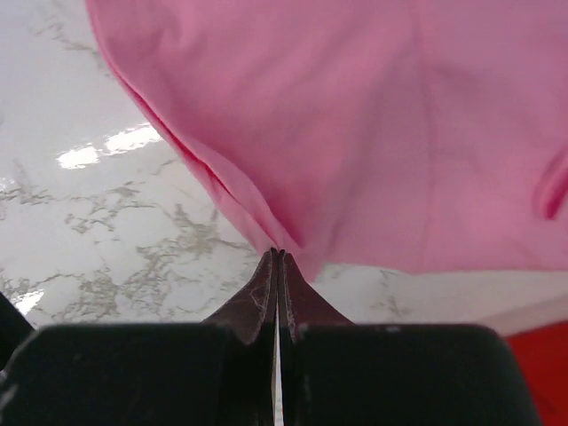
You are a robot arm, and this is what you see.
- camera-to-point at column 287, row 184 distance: 18.0 cm
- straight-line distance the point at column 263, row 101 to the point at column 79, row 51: 7.9 cm
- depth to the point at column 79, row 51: 14.3 cm
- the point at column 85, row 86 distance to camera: 15.0 cm
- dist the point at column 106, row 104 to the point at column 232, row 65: 5.9 cm
